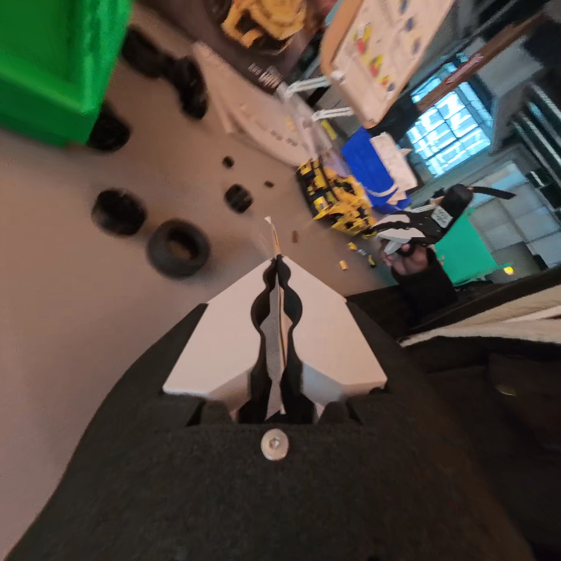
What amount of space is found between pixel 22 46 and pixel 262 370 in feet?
0.987

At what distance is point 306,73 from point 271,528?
4834 millimetres

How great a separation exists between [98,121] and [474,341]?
1.448 feet

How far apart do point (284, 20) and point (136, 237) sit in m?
0.525

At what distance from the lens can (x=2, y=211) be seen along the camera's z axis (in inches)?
5.18

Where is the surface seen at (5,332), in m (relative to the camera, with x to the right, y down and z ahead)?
(-0.133, 0.025, 0.114)

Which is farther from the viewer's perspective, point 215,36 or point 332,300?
point 215,36

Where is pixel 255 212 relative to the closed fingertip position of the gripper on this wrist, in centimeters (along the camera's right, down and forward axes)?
(-3.3, -7.5, 15.8)

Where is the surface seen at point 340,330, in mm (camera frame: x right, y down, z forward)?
(21, 18, 83)

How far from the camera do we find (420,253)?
1.646ft

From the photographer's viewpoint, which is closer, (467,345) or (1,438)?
(1,438)

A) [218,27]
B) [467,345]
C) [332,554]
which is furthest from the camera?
[218,27]

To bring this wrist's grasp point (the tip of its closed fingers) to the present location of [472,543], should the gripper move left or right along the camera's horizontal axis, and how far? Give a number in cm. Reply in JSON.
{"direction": "right", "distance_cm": 3.1}

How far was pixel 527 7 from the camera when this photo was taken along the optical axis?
71.9cm

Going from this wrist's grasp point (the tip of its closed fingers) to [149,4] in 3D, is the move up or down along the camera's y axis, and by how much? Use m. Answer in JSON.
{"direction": "up", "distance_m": 0.370}

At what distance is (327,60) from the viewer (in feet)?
1.675

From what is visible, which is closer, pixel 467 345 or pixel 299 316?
pixel 299 316

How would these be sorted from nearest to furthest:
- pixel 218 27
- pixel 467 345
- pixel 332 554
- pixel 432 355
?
pixel 332 554 → pixel 467 345 → pixel 432 355 → pixel 218 27

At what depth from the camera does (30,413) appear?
109 millimetres

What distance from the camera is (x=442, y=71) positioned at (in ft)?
16.095

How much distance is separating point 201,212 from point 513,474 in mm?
378

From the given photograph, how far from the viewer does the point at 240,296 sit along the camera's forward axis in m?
0.099

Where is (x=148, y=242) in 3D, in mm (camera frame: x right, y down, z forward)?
(-102, -29, 182)

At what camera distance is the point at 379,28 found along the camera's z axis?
1.728 ft

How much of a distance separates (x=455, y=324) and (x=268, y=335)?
0.344 metres

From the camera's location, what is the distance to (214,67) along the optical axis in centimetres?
39.6

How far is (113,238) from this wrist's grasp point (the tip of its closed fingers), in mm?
121
